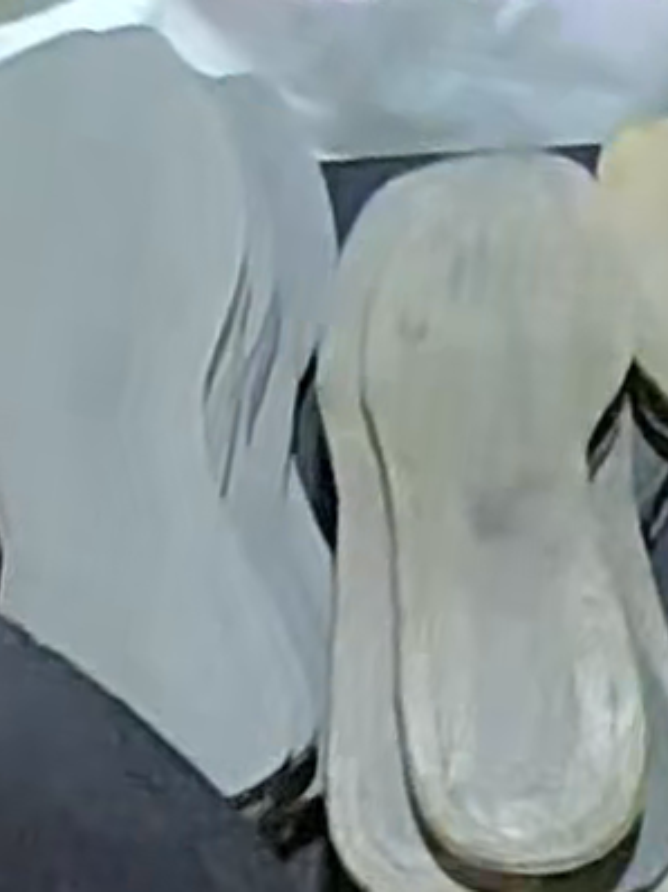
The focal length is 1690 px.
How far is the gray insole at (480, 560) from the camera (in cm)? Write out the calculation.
Endpoints: (479, 158), (539, 875)
Actual span ≈ 18.8 cm
Apparent span = √((539 - 479)² + (875 - 158)²) = 720 px
Depth = focal length × actual span / apparent span = 1690 × 18.8 / 720 = 44.1 cm
